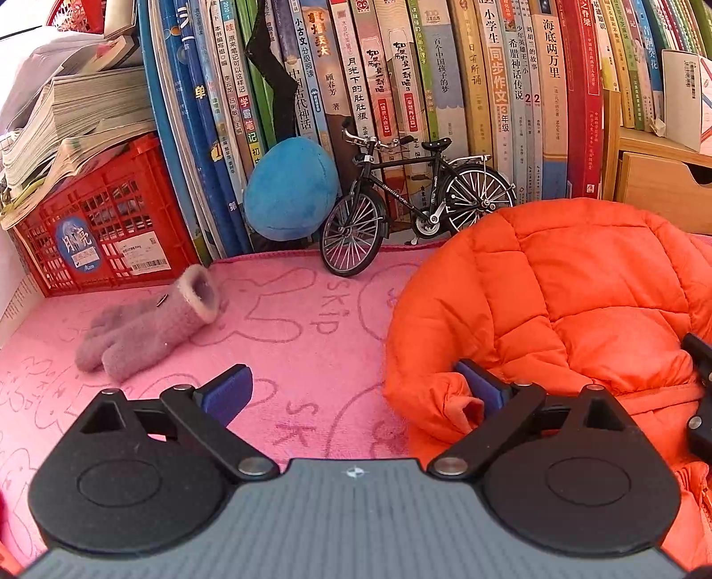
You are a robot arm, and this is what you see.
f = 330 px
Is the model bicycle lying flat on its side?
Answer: No, it is upright.
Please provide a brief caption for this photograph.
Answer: A model bicycle, a glove and a puffer jacket rest on a pink surface before a row of books.
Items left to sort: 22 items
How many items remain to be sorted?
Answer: 22 items
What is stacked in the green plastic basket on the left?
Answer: The basket on the left is red rather than green, and it holds a stack of papers or booklets.
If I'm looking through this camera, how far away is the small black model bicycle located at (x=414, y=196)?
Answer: 0.259 m
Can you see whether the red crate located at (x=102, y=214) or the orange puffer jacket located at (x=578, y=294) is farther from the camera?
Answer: the red crate
